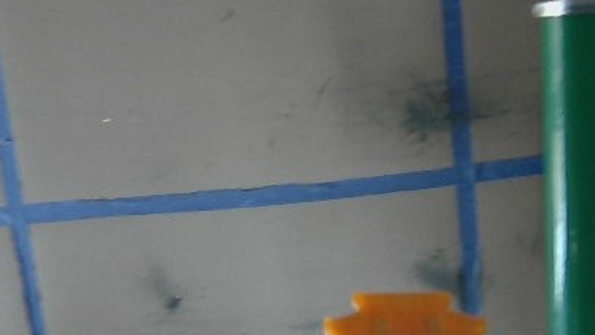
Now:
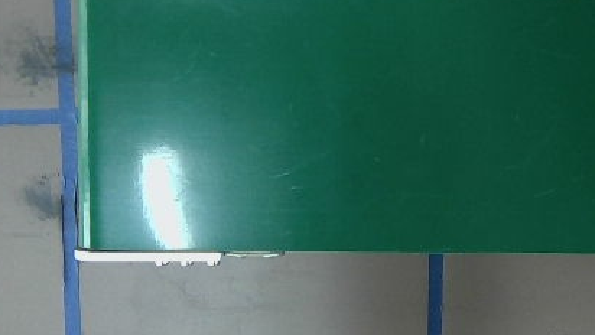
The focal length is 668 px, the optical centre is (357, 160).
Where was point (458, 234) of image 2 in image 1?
out of view
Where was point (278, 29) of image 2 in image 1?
out of view
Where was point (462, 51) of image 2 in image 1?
out of view
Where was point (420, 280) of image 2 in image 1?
out of view
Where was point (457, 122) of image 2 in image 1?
out of view
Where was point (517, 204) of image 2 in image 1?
out of view
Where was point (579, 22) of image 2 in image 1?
out of view
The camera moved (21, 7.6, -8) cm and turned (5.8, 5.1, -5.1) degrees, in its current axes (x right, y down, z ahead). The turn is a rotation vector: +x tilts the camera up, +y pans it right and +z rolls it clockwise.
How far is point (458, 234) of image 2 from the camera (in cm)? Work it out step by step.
Match in image 1: out of view, so can't triangulate
Estimated depth ≈ 38.1 cm
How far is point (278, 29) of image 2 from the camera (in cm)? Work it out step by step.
Match in image 1: out of view, so can't triangulate
Estimated depth ≈ 36.6 cm
